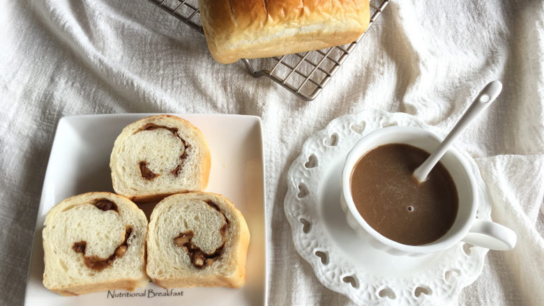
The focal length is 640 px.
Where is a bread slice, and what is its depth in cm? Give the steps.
Position in the image: (95, 244)
Endpoints: (43, 273), (146, 222)
Span in pixels = √((146 - 43)² + (273 - 222)²) = 115 px
True span ≈ 8.0 cm
Depth = focal length × true span / span in pixels = 640 × 8.0 / 115 = 44.5 cm
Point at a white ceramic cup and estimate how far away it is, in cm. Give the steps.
Position in the image: (463, 187)
Endpoints: (349, 154), (513, 246)
Span in pixels = √((513 - 349)² + (246 - 154)²) = 188 px
True span ≈ 12.0 cm
Depth = focal length × true span / span in pixels = 640 × 12.0 / 188 = 40.9 cm
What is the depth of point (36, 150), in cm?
50.6
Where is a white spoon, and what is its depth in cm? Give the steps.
Position in the image: (459, 127)
Endpoints: (416, 179), (499, 81)
Span in pixels = √((499 - 416)² + (179 - 81)²) = 128 px
True span ≈ 7.7 cm
Depth = focal length × true span / span in pixels = 640 × 7.7 / 128 = 38.5 cm
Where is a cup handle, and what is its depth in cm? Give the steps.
Position in the image: (491, 235)
Endpoints: (469, 231), (517, 240)
Span in pixels = √((517 - 469)² + (240 - 231)²) = 49 px
True span ≈ 3.0 cm
Depth = focal length × true span / span in pixels = 640 × 3.0 / 49 = 39.2 cm
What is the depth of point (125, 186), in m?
0.459
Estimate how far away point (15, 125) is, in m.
0.513
